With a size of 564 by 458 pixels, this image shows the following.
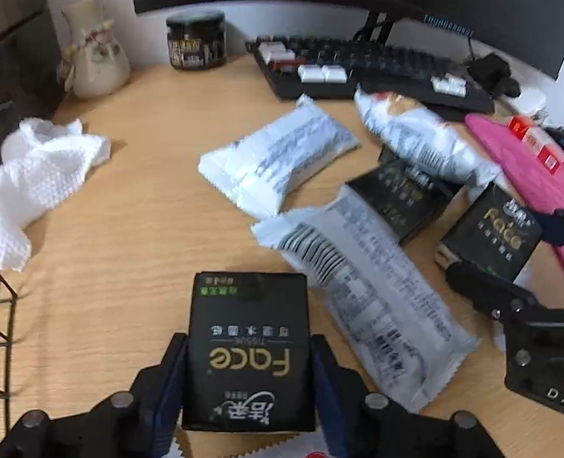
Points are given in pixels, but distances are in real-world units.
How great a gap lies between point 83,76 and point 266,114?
19.6 centimetres

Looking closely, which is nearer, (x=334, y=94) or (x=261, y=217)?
(x=261, y=217)

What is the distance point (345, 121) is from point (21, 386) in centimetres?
29.6

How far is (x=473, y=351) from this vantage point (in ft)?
0.40

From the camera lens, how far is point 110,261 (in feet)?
0.49

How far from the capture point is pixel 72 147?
18.3 cm

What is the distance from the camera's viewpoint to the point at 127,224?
166mm

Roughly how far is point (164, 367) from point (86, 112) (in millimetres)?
276

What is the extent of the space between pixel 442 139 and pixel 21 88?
0.33 metres

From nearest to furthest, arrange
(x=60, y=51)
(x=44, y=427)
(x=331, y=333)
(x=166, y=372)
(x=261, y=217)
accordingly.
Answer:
1. (x=44, y=427)
2. (x=166, y=372)
3. (x=331, y=333)
4. (x=261, y=217)
5. (x=60, y=51)

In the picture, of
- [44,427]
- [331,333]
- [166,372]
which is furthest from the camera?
[331,333]

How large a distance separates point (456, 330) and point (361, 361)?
0.05 m

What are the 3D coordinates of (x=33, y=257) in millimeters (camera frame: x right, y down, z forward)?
(-150, 14, 144)

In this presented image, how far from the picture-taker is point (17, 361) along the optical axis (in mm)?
105

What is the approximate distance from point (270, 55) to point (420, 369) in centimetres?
29.1

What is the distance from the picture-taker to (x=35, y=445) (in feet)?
0.14

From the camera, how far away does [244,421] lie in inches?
3.43

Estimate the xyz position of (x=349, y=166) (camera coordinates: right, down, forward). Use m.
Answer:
(0.048, -0.044, 0.214)

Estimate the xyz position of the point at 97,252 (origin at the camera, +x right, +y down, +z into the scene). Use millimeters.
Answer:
(-103, 11, 152)

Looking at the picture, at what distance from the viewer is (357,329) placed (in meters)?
0.12

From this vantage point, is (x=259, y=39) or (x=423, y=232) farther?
(x=259, y=39)

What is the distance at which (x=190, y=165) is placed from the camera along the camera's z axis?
0.20 m

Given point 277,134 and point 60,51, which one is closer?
point 277,134
